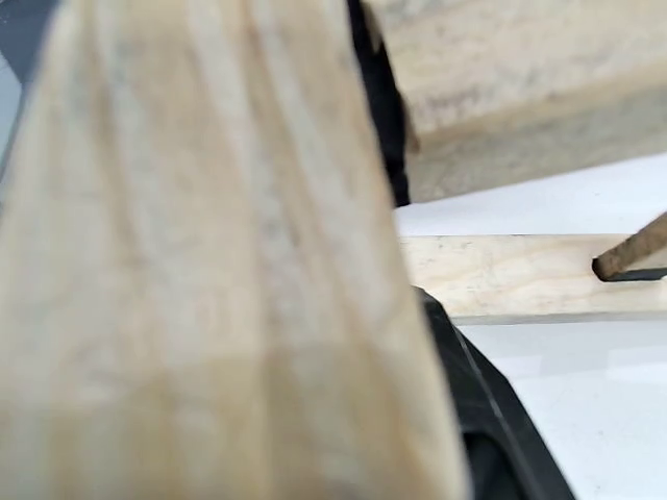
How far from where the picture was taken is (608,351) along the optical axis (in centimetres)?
12.9

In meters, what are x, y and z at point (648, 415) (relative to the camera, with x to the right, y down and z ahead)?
(0.129, 0.059, 0.126)

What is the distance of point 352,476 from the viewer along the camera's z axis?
0.08 m

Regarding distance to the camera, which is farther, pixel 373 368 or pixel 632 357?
pixel 632 357

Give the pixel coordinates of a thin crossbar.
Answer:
(631, 255)

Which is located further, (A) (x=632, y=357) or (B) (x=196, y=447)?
(A) (x=632, y=357)

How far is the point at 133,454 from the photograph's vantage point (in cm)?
8.4

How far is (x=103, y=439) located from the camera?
8.5 centimetres

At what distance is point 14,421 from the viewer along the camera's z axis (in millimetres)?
91

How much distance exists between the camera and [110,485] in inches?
3.16

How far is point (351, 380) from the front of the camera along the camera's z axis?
0.09 m

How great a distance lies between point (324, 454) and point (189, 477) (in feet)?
0.12

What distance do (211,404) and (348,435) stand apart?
4.0cm

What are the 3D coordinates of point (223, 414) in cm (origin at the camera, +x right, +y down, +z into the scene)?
(-3.1, 4.1, 9.1)

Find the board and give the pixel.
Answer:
[210, 261]

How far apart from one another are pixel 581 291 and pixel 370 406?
10.0cm

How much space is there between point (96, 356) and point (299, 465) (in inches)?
2.73

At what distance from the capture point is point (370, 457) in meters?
0.08
